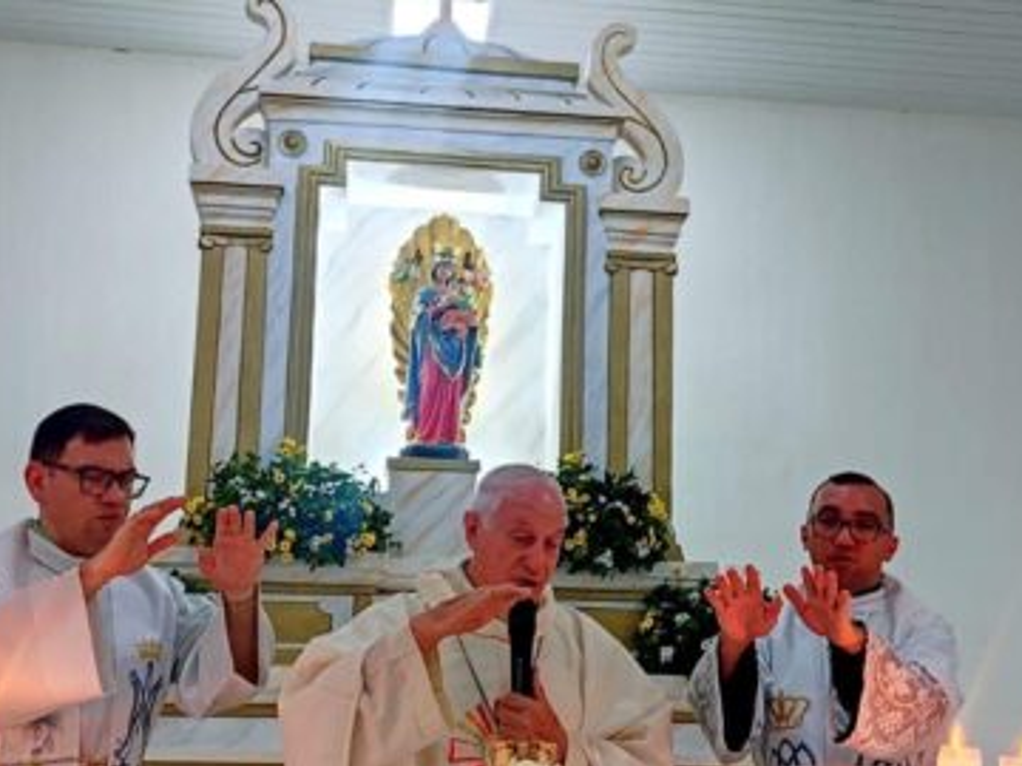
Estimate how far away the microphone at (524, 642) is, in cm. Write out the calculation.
Edge pixels: (523, 600), (519, 695)
Actual size parallel to the image plane ≈ 18.2 cm
Size in the image = sqrt((523 - 519)^2 + (695 - 600)^2) = 95 px
Focal length ≈ 1300 px
Depth = focal length * actual size / size in the image = 1300 * 18.2 / 95 = 249.1 cm
